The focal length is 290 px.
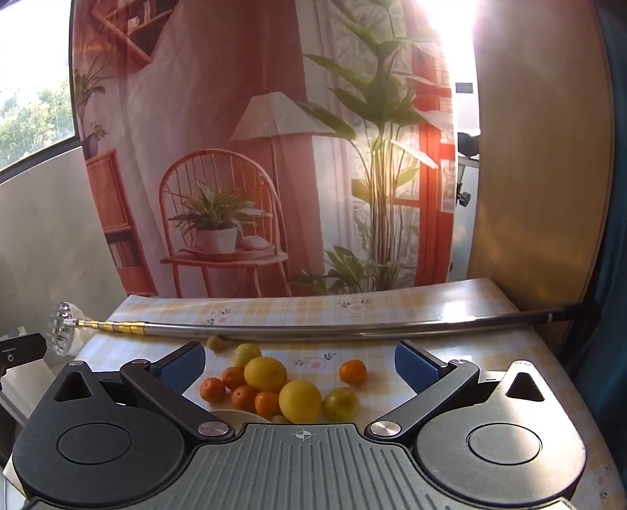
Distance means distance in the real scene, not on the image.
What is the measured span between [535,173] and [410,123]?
1.127 ft

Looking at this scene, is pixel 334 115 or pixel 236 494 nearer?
pixel 236 494

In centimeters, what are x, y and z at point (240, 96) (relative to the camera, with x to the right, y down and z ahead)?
(-15.9, -47.4, 66.8)

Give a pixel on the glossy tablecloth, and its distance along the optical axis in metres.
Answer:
(450, 310), 0.509 metres

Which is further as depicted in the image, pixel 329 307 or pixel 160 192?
pixel 160 192

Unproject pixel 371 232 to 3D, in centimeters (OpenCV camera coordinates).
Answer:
(20.0, -11.6, 80.8)

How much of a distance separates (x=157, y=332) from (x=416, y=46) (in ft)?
2.955

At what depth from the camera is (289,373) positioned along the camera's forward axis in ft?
1.423

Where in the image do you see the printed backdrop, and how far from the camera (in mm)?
(243,157), 757 mm

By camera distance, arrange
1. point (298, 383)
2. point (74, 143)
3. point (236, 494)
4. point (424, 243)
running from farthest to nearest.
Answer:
point (74, 143) > point (424, 243) > point (298, 383) > point (236, 494)

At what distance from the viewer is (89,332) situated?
23.85 inches

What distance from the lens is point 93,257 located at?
114.3cm

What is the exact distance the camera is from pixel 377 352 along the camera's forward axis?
1.459ft

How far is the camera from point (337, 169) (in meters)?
0.740

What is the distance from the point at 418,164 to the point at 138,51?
0.919 metres

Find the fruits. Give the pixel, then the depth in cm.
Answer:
(274, 386), 37.6 cm

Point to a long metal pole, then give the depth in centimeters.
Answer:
(314, 331), 47.8 centimeters

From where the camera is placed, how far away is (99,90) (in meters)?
0.679

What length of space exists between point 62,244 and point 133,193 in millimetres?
582

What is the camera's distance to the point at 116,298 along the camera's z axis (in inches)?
49.27

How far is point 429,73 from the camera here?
1.838ft
